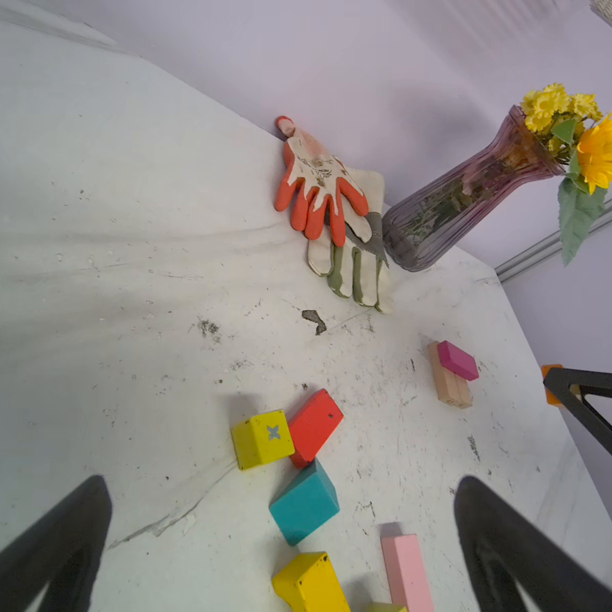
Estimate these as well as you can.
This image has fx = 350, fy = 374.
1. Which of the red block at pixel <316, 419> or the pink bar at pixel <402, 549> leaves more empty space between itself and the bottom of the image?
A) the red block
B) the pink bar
A
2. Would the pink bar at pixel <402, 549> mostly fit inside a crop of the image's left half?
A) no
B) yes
A
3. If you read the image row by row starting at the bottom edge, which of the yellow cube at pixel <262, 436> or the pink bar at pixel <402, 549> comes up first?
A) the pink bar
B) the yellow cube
A
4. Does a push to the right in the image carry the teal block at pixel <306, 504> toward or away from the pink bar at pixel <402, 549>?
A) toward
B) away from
A
